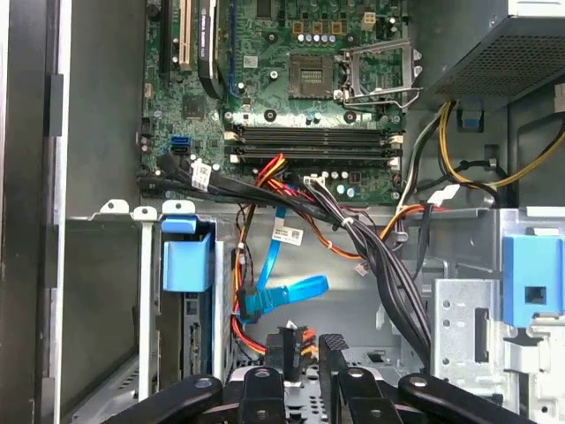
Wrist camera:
How far away does the spot at pixel 418,192 sit from the point where this was shot?
Answer:
The photo places the spot at pixel 418,192 at a depth of 0.332 meters.
From this vantage point, how far off is the spot at pixel 101,280?
Answer:
The z-distance from the camera to the spot at pixel 101,280 is 0.260 meters.
Report the depth value at the spot at pixel 207,136.
Answer:
The range from the camera to the spot at pixel 207,136 is 0.325 meters.
Depth comparison between the spot at pixel 41,265 and the spot at pixel 258,49: which is farther?
Answer:
Comparing the spot at pixel 258,49 and the spot at pixel 41,265, the more distant object is the spot at pixel 258,49.
Verify: the spot at pixel 485,349 has smaller depth from the camera than the spot at pixel 94,42. Write 1 for yes and 0 for no.
Answer:
1
In three-dimensional space, how far apart are the spot at pixel 101,280 and the spot at pixel 258,49?
Answer:
The spot at pixel 258,49 lies at a distance from the spot at pixel 101,280 of about 0.244 meters.
Give an estimate of the distance between the spot at pixel 41,265 and the spot at pixel 207,136.
Answer:
The vector from the spot at pixel 41,265 to the spot at pixel 207,136 has a length of 0.191 meters.
